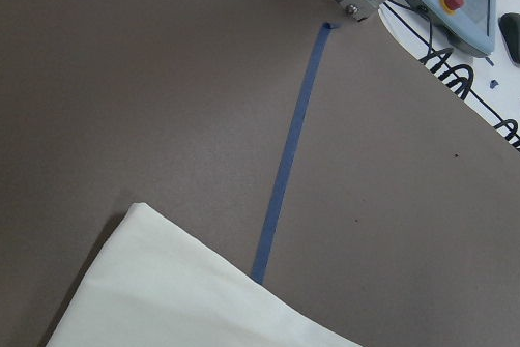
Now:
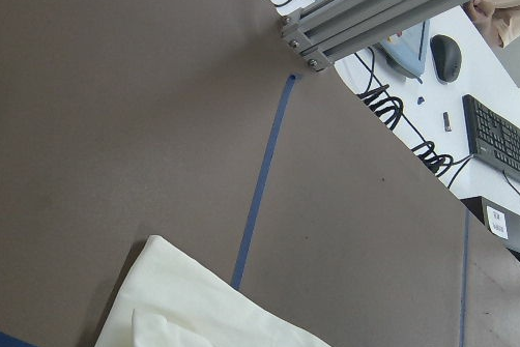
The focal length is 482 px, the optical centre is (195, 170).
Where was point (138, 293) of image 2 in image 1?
[111, 279]
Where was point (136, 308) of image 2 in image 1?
[107, 299]
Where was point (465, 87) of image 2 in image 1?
out of view
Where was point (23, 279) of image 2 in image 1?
out of view
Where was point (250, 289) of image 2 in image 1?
[278, 285]
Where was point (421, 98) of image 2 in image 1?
[494, 82]
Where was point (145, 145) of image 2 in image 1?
[126, 91]
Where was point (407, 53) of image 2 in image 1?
[472, 27]
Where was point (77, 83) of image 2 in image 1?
[31, 9]
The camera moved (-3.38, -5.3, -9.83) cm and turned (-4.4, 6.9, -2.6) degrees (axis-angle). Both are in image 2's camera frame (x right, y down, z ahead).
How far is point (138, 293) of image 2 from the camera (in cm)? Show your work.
In image 1: (111, 279)
Lens distortion: small
Without the rotation = (111, 279) rotated by (4.4, -6.9, 2.6) degrees = (47, 238)
Disparity in x = 47 - 138 = -91 px
Pixels from centre = 47 - 195 = -148 px
Depth = (focal length · move right - pixels from centre · move ahead) / disparity = (482 · (-3.38) - (-148) · (-9.83)) / (-91) = (-1629.16 - 1454.84) / (-91) = -3084 / (-91) = 33.9 cm
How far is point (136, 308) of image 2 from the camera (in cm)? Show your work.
In image 1: (107, 299)
Lens distortion: small
Without the rotation = (107, 299) rotated by (4.4, -6.9, 2.6) degrees = (42, 258)
Disparity in x = 42 - 136 = -94 px
Pixels from centre = 42 - 195 = -153 px
Depth = (focal length · move right - pixels from centre · move ahead) / disparity = (482 · (-3.38) - (-153) · (-9.83)) / (-94) = (-1629.16 - 1503.99) / (-94) = -3133.15 / (-94) = 33.3 cm
